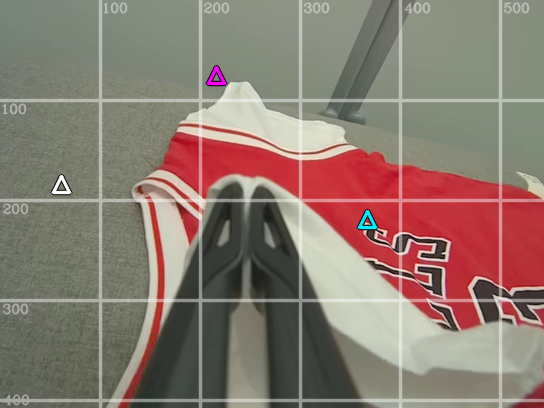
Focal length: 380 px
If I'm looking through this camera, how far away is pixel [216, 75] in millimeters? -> 683
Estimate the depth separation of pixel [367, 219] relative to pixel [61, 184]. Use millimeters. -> 59
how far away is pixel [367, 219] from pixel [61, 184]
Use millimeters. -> 205
